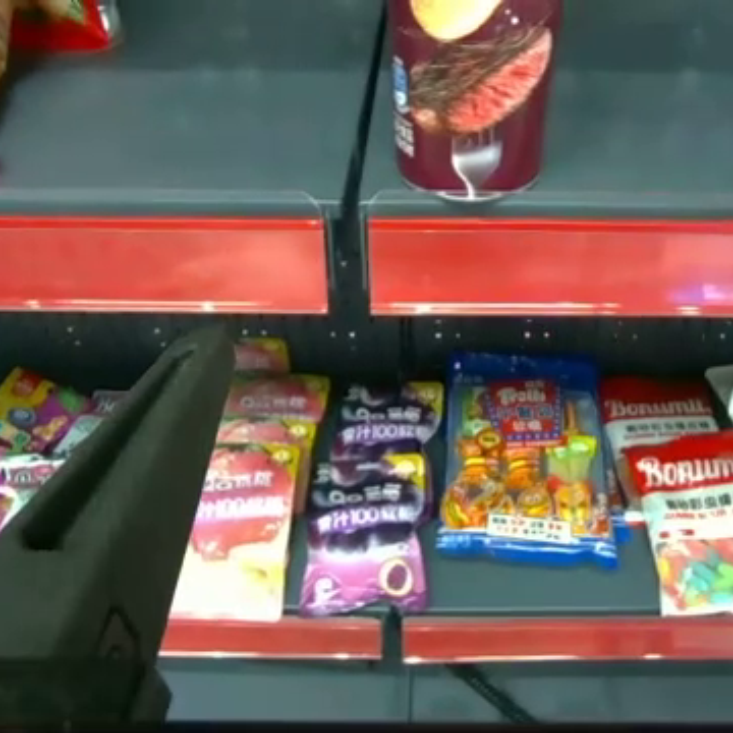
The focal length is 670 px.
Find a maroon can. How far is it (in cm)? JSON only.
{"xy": [471, 43], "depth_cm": 23.0}
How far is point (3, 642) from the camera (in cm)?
6.5
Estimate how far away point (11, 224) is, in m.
0.27
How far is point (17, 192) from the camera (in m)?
0.28
